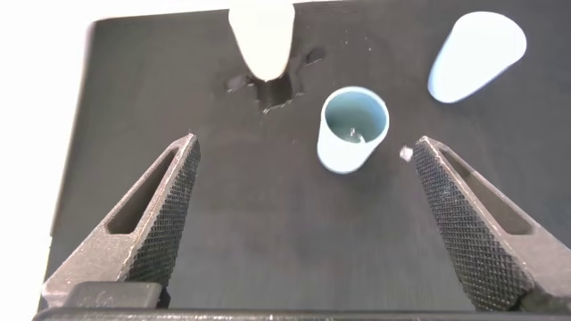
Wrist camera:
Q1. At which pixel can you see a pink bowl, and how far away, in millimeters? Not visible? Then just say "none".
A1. none

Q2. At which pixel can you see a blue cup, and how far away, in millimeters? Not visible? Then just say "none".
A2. (475, 54), 324 mm

